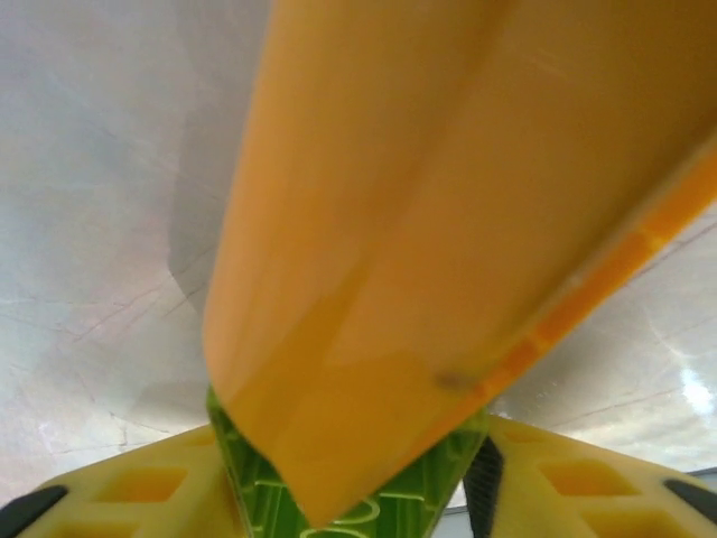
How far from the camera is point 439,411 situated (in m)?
0.060

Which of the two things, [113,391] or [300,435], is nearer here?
[300,435]

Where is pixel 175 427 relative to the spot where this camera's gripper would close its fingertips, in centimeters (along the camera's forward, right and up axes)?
(0.8, -4.2, -0.1)

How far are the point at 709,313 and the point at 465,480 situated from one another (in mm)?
53

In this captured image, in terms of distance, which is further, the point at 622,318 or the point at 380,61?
the point at 622,318

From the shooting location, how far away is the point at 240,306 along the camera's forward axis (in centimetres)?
6.2

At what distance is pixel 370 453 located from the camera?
0.210ft

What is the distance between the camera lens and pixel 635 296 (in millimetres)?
64

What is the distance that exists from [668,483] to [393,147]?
0.197 feet

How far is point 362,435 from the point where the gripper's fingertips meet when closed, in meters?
0.033

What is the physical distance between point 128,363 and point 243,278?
4.1 cm

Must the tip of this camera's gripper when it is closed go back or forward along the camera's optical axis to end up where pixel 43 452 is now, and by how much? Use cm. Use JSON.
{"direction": "forward", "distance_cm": 2.2}

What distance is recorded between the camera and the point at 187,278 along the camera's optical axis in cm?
6.8

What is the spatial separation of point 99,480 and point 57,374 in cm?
3.5

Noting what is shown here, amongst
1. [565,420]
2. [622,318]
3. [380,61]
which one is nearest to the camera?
[380,61]

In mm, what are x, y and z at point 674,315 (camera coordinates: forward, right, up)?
(66, 49, -7)

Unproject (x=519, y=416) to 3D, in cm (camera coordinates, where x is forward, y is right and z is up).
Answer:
(8.8, 3.3, -2.9)

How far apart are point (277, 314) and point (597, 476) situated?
0.056m

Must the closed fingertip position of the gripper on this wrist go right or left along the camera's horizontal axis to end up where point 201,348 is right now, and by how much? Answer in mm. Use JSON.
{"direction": "left", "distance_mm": 29}

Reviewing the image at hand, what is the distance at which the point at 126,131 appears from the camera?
0.172ft

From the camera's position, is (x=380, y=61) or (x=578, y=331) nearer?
(x=380, y=61)

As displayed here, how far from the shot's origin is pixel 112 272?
0.068 m

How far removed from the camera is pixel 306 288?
0.179ft

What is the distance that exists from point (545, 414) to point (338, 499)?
44 mm

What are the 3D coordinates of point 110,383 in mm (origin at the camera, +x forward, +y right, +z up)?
(90, -50, -23)

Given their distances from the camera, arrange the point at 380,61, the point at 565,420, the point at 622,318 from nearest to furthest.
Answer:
the point at 380,61 → the point at 622,318 → the point at 565,420

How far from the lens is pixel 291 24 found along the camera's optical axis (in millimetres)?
44
